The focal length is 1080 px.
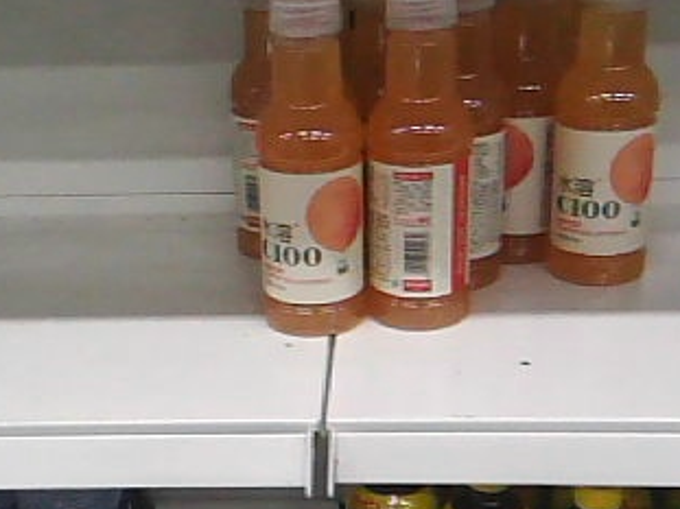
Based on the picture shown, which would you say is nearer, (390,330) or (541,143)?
(390,330)

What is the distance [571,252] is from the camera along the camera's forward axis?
0.715 metres

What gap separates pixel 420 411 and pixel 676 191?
38.4 cm

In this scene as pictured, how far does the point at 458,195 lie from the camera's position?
2.081 ft

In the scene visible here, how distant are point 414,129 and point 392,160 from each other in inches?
0.84

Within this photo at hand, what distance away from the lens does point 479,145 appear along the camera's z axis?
66.2cm

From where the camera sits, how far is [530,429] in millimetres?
552

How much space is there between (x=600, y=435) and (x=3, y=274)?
17.23 inches

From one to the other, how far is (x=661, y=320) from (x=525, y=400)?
0.134 m

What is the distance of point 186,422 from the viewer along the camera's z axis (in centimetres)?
56.8

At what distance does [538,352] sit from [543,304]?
0.070 m

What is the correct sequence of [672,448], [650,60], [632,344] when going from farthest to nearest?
[650,60]
[632,344]
[672,448]

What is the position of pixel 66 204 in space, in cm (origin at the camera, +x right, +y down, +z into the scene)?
(-22.1, -4.0, 87.6)

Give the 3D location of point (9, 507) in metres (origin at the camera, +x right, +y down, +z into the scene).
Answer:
(-0.229, 0.176, 0.738)

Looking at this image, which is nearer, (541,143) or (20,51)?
(541,143)

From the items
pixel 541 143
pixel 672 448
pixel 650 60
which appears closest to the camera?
pixel 672 448

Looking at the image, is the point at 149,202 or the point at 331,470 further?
the point at 149,202

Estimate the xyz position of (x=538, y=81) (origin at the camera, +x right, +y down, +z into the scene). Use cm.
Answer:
(12.9, -11.2, 71.7)

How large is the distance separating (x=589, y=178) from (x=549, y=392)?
0.556 feet

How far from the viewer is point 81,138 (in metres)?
0.862

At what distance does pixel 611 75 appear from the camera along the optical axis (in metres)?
0.680

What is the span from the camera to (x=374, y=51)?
0.646 meters

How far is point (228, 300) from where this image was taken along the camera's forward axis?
71.2 cm
